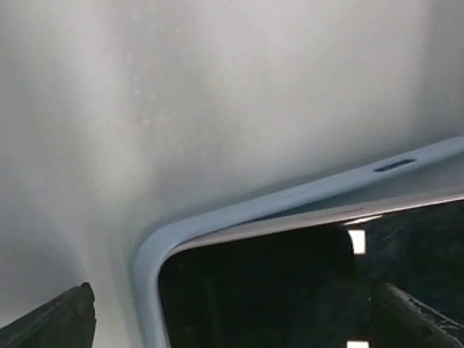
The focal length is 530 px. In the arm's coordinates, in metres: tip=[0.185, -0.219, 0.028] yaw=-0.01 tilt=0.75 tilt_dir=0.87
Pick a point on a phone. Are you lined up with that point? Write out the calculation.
Phone: pixel (263, 299)
Spot straight below the gripper: (225, 282)
Error right in the image ≈ 0.010 m
Error up in the image ≈ -0.006 m
Image right, in the arm's axes = (cos(yaw), sin(yaw)) = (cos(-0.01), sin(-0.01)) = (1.000, -0.010)
Image up, in the arm's axes = (-sin(yaw), cos(yaw)) = (0.010, 1.000)
Move = error right * image right + error up * image up = 0.010 * (1.000, -0.010) + (-0.006) * (0.010, 1.000) = (0.010, -0.006) m
Target = tip + move = (0.185, -0.219) + (0.010, -0.006) = (0.195, -0.225) m
Length of the move = sqrt(0.010^2 + (-0.006)^2) = 0.012 m
Lined up (within 0.02 m)? 0.012 < 0.02, so yes
